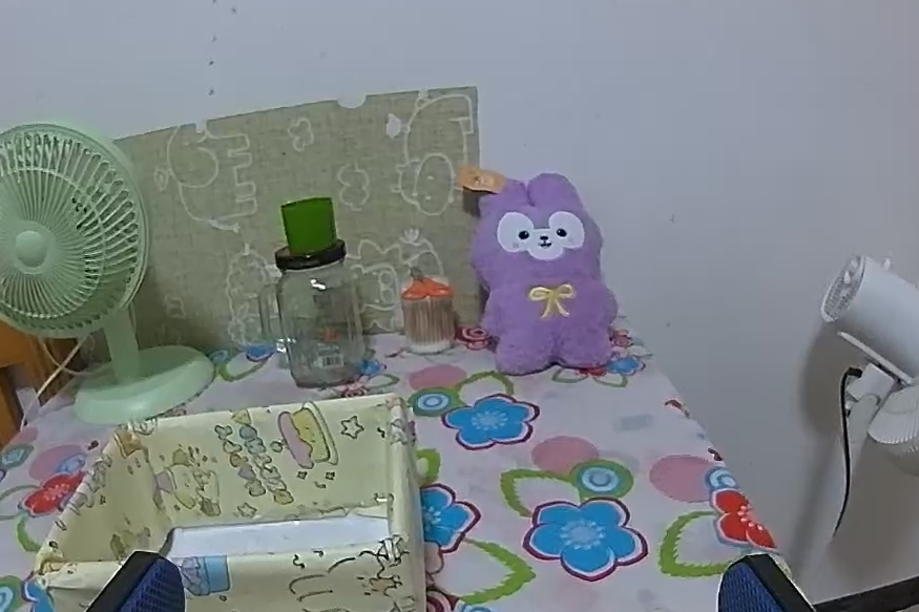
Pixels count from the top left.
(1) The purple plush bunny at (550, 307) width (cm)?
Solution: 12.0 cm.
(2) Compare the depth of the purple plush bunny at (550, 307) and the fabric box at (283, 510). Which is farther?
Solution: The purple plush bunny.
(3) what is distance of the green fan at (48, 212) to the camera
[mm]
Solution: 481 mm.
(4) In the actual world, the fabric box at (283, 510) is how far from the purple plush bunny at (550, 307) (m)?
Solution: 0.330 m.
